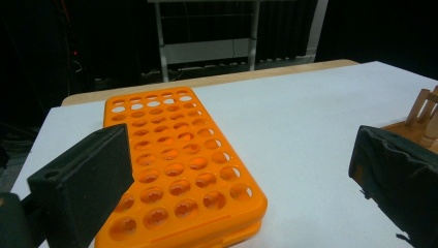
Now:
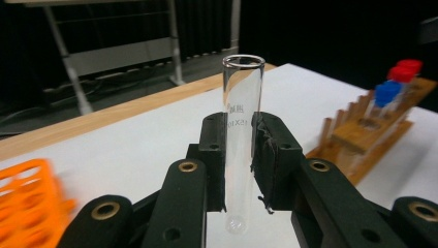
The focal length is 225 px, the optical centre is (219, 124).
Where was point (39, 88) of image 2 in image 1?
[138, 70]
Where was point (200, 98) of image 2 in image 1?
[289, 76]
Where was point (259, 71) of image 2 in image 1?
moved
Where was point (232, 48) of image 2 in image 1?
[307, 56]
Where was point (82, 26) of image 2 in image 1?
[177, 22]
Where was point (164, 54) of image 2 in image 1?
[242, 53]
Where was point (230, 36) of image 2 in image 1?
[307, 44]
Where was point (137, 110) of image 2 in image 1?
[234, 80]
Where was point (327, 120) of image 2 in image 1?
[423, 91]
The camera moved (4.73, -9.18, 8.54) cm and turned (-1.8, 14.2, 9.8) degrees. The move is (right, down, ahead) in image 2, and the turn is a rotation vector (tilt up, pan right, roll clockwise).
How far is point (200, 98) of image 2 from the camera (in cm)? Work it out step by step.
In image 1: (289, 76)
Lens distortion: small
Without the rotation = (289, 76) rotated by (1.8, -14.2, -9.8) degrees = (222, 64)
Disparity in y = 64 - 98 = -34 px
Pixels from centre = 64 - 124 = -60 px
Depth = (focal length * move down - pixels from centre * move ahead) / disparity = (225 * (-9.18) - (-60) * 8.54) / (-34) = (-2065.5 - (-512.4)) / (-34) = -1553.1 / (-34) = 45.7 cm
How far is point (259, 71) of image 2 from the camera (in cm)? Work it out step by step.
In image 1: it moved, so can't triangulate
Depth: about 6.8 cm
